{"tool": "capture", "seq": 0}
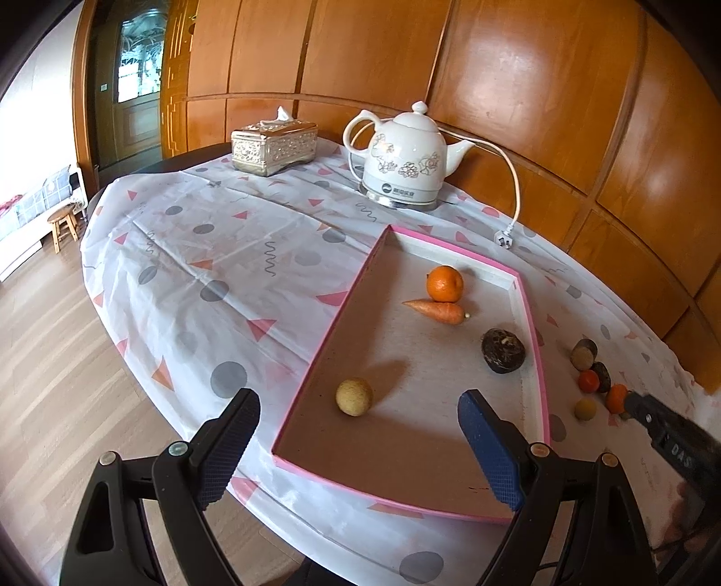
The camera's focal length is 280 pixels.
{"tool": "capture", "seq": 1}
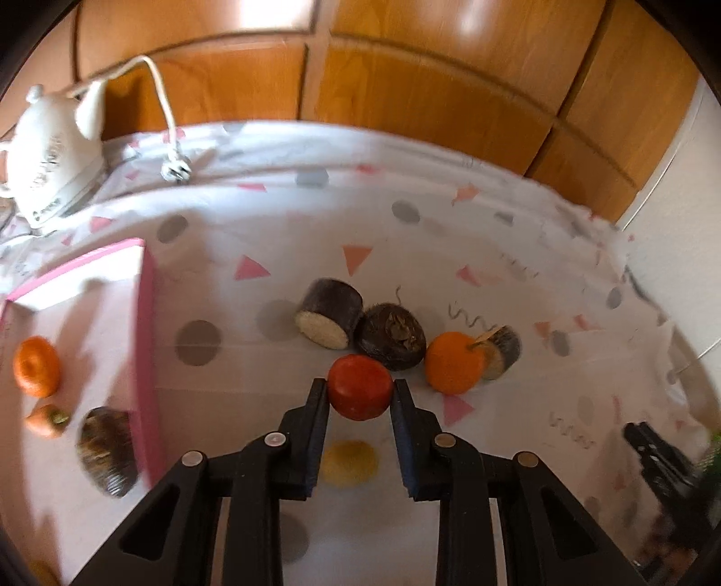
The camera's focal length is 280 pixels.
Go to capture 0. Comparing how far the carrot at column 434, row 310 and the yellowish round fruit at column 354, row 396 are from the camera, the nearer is the yellowish round fruit.
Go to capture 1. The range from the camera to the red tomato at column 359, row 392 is 4.1 inches.
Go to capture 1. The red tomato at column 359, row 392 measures 1.1 inches across.
